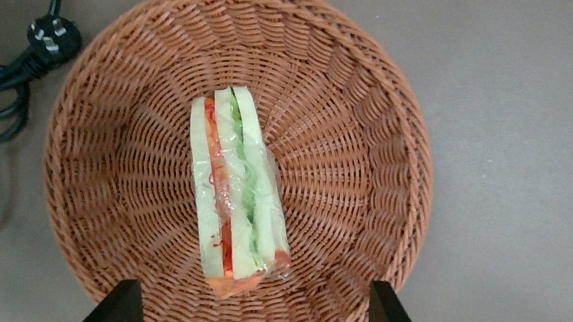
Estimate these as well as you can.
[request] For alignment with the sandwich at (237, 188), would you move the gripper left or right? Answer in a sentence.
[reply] The side of the gripper that the sandwich at (237, 188) is on is the left.
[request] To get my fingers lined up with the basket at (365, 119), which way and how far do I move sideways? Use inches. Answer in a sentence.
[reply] The sideways correction needed to align the end effector with the basket at (365, 119) is 2.9 inches to the right.
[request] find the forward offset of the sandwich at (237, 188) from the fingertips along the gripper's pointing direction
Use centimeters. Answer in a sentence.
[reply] The along-axis distance from the fingertips to the sandwich at (237, 188) works out to 8.5 centimeters.
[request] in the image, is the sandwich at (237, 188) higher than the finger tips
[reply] Yes.
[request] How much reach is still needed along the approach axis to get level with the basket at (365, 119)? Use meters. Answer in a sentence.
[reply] For the fingertips to be even with the basket at (365, 119), the arm must advance 0.153 meters.
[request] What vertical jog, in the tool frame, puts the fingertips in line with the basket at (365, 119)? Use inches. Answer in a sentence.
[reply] The gripper's vertical error to the basket at (365, 119), expressed in its own frame, is 2.4 inches up.
